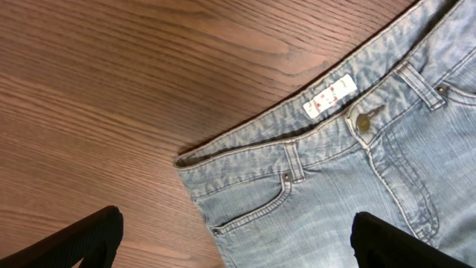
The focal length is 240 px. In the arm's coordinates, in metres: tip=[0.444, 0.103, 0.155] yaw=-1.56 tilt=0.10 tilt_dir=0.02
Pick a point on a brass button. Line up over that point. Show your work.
Brass button: pixel (362, 122)
Where the gripper would land: (238, 113)
Offset right in the picture ≈ 0.127 m
Offset up in the picture ≈ -0.008 m
Picture right, in the arm's axes = (cos(yaw), sin(yaw)) = (cos(-1.56), sin(-1.56)) = (0.011, -1.000)
Picture up, in the arm's axes = (-sin(yaw), cos(yaw)) = (1.000, 0.011)
Move = offset right * picture right + offset up * picture up = 0.127 * (0.011, -1.000) + (-0.008) * (1.000, 0.011) = (-0.007, -0.127) m
Goal = tip + move = (0.444, 0.103) + (-0.007, -0.127) = (0.437, -0.024) m
Distance to move = sqrt((-0.007)^2 + (-0.127)^2) = 0.127 m
Lined up before moving (within 0.02 m)? 0.127 >= 0.02, so no
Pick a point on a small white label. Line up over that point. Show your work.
Small white label: pixel (339, 89)
Where the gripper would land: (238, 113)
Offset right in the picture ≈ 0.098 m
Offset up in the picture ≈ 0.025 m
Picture right, in the arm's axes = (cos(yaw), sin(yaw)) = (cos(-1.56), sin(-1.56)) = (0.011, -1.000)
Picture up, in the arm's axes = (-sin(yaw), cos(yaw)) = (1.000, 0.011)
Move = offset right * picture right + offset up * picture up = 0.098 * (0.011, -1.000) + 0.025 * (1.000, 0.011) = (0.026, -0.098) m
Goal = tip + move = (0.444, 0.103) + (0.026, -0.098) = (0.470, 0.005) m
Distance to move = sqrt(0.026^2 + (-0.098)^2) = 0.101 m
Lined up before moving (within 0.02 m)? 0.101 >= 0.02, so no
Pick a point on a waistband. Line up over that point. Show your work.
Waistband: pixel (402, 62)
Where the gripper would land: (238, 113)
Offset right in the picture ≈ 0.155 m
Offset up in the picture ≈ 0.051 m
Picture right, in the arm's axes = (cos(yaw), sin(yaw)) = (cos(-1.56), sin(-1.56)) = (0.011, -1.000)
Picture up, in the arm's axes = (-sin(yaw), cos(yaw)) = (1.000, 0.011)
Move = offset right * picture right + offset up * picture up = 0.155 * (0.011, -1.000) + 0.051 * (1.000, 0.011) = (0.053, -0.154) m
Goal = tip + move = (0.444, 0.103) + (0.053, -0.154) = (0.497, -0.051) m
Distance to move = sqrt(0.053^2 + (-0.154)^2) = 0.163 m
Lined up before moving (within 0.02 m)? 0.163 >= 0.02, so no
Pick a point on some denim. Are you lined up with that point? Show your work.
Denim: pixel (281, 179)
Where the gripper would land: (238, 113)
Offset right in the picture ≈ 0.048 m
Offset up in the picture ≈ -0.078 m
Picture right, in the arm's axes = (cos(yaw), sin(yaw)) = (cos(-1.56), sin(-1.56)) = (0.011, -1.000)
Picture up, in the arm's axes = (-sin(yaw), cos(yaw)) = (1.000, 0.011)
Move = offset right * picture right + offset up * picture up = 0.048 * (0.011, -1.000) + (-0.078) * (1.000, 0.011) = (-0.077, -0.049) m
Goal = tip + move = (0.444, 0.103) + (-0.077, -0.049) = (0.367, 0.054) m
Distance to move = sqrt((-0.077)^2 + (-0.049)^2) = 0.091 m
Lined up (within 0.02 m)? 0.091 >= 0.02, so no
